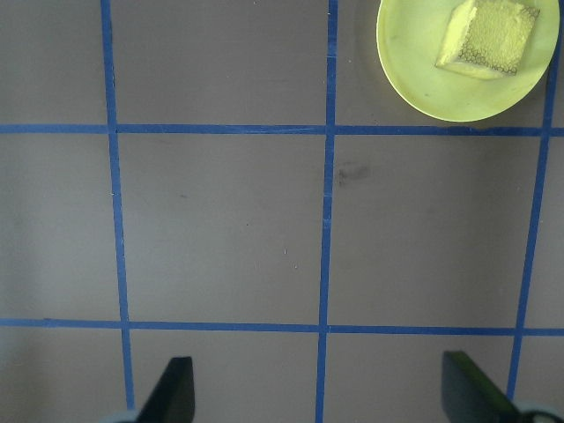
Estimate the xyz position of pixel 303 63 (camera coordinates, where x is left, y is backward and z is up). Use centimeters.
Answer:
(-2.0, -44.2, 16.1)

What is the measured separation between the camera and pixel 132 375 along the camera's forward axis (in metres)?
0.522

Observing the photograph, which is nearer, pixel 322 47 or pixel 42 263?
pixel 322 47

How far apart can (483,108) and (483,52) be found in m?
0.073

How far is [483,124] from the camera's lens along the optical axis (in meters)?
0.451

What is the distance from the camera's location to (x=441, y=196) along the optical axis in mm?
468

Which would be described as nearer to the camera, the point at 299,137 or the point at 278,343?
the point at 299,137

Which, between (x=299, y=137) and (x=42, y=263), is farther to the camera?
(x=42, y=263)

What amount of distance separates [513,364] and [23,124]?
0.653m

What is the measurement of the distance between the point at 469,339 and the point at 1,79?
0.626 m

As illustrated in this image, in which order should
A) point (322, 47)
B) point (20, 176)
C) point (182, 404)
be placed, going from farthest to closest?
point (20, 176), point (322, 47), point (182, 404)

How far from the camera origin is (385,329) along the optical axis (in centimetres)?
50.2

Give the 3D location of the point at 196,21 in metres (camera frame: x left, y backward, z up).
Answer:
(0.095, -0.436, 0.203)

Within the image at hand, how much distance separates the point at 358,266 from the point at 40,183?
1.266 feet

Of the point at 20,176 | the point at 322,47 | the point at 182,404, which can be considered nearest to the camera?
the point at 182,404

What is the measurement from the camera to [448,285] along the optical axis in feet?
1.605

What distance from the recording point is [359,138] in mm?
457

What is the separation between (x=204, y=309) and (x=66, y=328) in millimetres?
177

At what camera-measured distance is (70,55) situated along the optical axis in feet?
1.460

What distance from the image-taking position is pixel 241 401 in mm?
526

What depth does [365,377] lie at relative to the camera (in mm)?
516

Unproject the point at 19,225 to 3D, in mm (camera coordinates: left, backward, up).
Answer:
(317, -485, -17)

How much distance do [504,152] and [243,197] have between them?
299 mm
